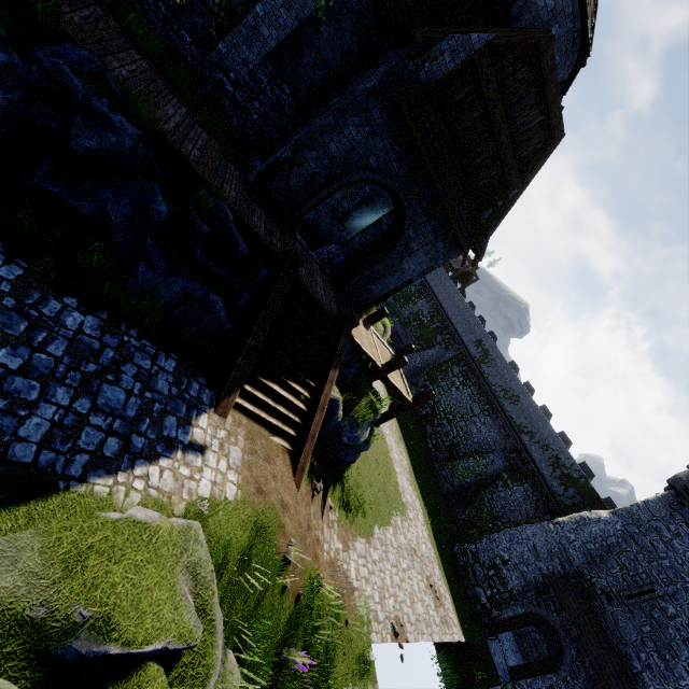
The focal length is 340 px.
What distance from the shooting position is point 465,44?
9.03m

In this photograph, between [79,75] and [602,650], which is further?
[602,650]

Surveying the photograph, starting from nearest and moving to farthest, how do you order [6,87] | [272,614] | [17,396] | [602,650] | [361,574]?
[17,396], [6,87], [272,614], [361,574], [602,650]

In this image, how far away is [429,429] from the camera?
3459 cm

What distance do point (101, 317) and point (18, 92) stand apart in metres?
3.58

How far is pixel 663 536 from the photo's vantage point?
19641 mm

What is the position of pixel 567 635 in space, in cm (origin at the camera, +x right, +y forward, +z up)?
(1266, 1953, -1651)

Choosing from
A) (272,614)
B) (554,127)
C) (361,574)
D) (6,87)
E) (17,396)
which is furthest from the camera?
(361,574)

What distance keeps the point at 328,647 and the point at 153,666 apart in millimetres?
7542

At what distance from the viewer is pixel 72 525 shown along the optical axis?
4.23 m

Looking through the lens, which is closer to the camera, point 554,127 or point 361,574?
point 554,127

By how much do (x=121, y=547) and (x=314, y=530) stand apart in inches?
269

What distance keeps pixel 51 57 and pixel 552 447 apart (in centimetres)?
3303

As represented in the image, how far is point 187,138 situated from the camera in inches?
325

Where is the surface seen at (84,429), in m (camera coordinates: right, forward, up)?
(-3.75, 4.97, -1.22)

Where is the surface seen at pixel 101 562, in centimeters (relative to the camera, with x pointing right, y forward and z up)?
(-287, 407, -258)

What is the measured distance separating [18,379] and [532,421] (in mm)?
32510

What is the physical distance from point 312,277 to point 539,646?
1271 inches

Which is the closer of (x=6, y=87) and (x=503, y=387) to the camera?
(x=6, y=87)

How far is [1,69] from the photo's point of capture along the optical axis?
200 inches

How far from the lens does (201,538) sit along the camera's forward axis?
534cm

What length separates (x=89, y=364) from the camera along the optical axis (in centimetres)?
552

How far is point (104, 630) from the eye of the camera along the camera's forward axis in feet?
11.8
